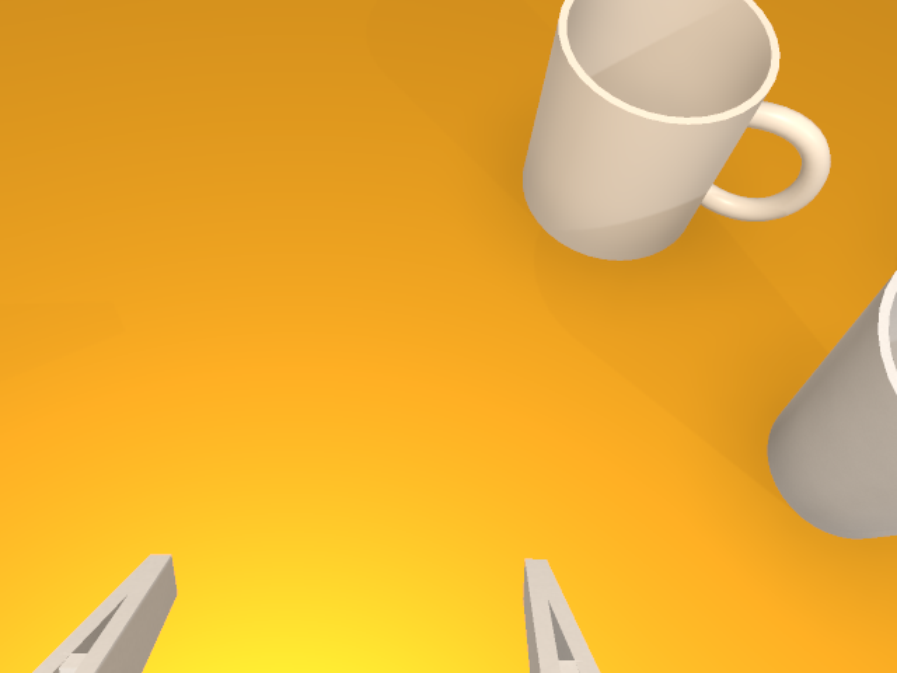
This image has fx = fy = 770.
The remaining forward travel before the fingers are even with the mug @ (649, 161) is 17.2 cm.
Measured at the fingertips, my distance to the point at (761, 631) is 20.1 cm.
Compared with the fingertips, the mug @ (649, 161) sits off to the side by 8.7 cm to the right.
